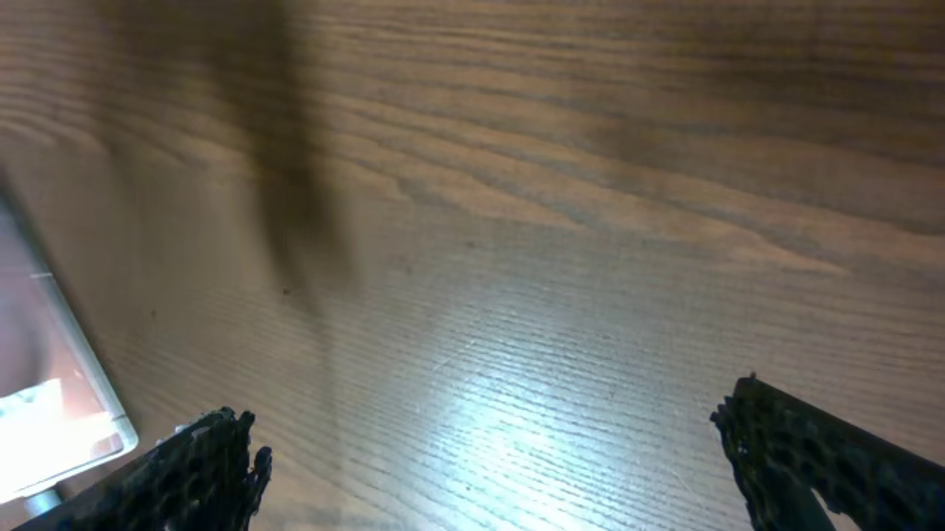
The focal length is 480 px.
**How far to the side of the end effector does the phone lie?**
I'd say 0.151 metres to the left.

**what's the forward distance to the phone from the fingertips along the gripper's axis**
About 0.063 metres.

